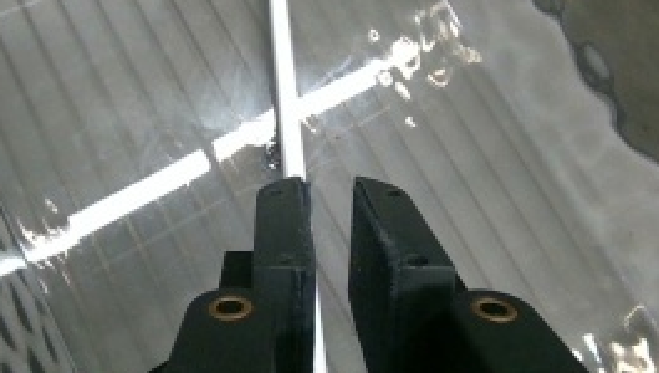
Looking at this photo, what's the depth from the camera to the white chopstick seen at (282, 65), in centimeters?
16.6 cm or so.

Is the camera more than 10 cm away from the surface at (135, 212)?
Yes.

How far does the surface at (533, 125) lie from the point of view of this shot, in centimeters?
It's about 17.4 cm away.

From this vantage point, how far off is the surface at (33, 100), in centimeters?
It's roughly 15.1 cm from the lens.

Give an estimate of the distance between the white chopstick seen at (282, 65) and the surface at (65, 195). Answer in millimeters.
About 74 mm.

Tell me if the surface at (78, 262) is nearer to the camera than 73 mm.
No.

